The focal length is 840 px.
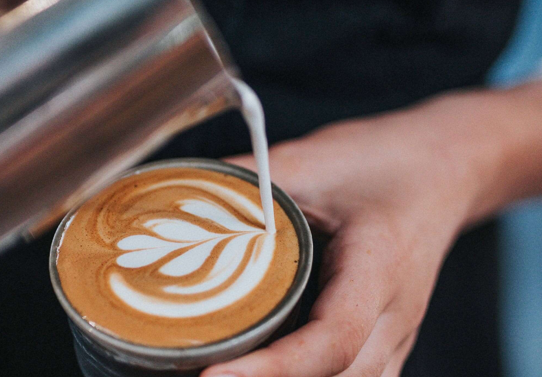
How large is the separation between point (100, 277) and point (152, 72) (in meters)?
0.28

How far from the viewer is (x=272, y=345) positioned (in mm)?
762

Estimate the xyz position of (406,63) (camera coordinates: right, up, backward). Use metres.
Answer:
(0.17, 0.16, -1.07)

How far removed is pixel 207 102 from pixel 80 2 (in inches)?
6.6

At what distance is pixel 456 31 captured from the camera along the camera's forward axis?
1069 millimetres

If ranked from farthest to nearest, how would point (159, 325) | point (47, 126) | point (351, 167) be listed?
point (351, 167) > point (159, 325) > point (47, 126)

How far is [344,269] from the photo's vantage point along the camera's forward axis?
83 centimetres

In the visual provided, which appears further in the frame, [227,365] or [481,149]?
[481,149]

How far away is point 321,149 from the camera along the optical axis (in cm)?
97

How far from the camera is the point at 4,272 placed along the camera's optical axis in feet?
3.43

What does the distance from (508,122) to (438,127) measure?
0.15 metres

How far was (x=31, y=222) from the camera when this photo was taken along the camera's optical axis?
68 cm

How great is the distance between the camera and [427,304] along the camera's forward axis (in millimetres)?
1074

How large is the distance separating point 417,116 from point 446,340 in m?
0.33

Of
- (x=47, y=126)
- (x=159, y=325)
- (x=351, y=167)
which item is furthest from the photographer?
(x=351, y=167)

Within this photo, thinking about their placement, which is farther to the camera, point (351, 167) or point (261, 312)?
point (351, 167)

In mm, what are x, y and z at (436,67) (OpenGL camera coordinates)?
(211, 155, -1107)

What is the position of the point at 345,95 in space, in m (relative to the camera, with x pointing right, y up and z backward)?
(0.09, 0.12, -1.09)

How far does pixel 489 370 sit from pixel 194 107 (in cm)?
71

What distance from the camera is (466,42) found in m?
1.11

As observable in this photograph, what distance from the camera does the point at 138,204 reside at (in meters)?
0.95

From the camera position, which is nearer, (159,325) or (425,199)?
(159,325)

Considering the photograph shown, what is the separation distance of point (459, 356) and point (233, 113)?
0.48 meters
